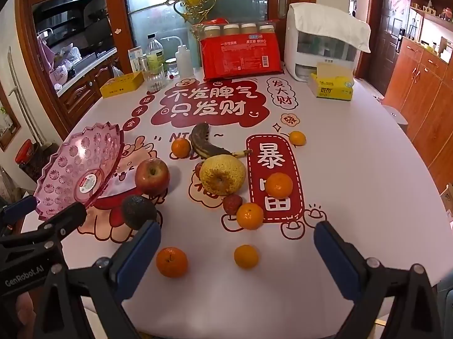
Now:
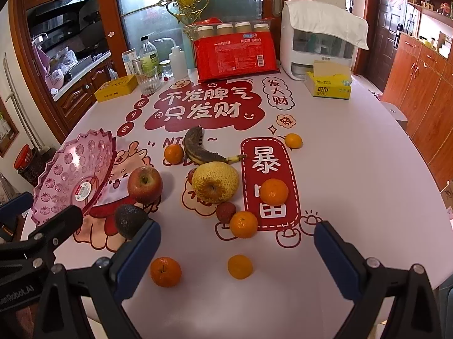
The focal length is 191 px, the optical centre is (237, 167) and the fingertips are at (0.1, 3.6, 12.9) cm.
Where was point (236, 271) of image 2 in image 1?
[242, 261]
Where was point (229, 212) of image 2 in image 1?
[236, 204]
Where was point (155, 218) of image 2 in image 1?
[161, 210]
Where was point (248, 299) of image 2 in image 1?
[253, 291]
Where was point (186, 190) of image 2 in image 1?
[193, 183]
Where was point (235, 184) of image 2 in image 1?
[242, 176]
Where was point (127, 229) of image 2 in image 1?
[134, 219]
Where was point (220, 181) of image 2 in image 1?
[228, 173]
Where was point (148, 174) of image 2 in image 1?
[155, 166]
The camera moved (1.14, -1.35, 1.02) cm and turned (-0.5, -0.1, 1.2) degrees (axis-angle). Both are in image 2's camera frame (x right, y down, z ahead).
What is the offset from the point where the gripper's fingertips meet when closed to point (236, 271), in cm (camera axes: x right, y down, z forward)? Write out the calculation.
Match in image 1: (242, 261)
Lens distortion: too large to triangulate
Depth by eye ≈ 21.9 cm
Right of the camera ≈ -0.2 cm
Down from the camera ≈ 13.4 cm
From the fingertips = (right, down, depth) - fingertips = (-0.2, 13.4, 21.9) - (0.1, 3.6, 12.9) = (-0.3, 9.8, 9.0) cm
Would closing now pinch that exact spot? no
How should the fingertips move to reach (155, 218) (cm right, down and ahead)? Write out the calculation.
Match in image 1: (161, 210)
Lens distortion: too large to triangulate
Depth by eye ≈ 29.7 cm
Right of the camera ≈ -14.1 cm
Down from the camera ≈ 8.7 cm
From the fingertips = (right, down, depth) - fingertips = (-14.1, 8.7, 29.7) - (0.1, 3.6, 12.9) = (-14.2, 5.1, 16.8) cm
Would closing now pinch that exact spot? no
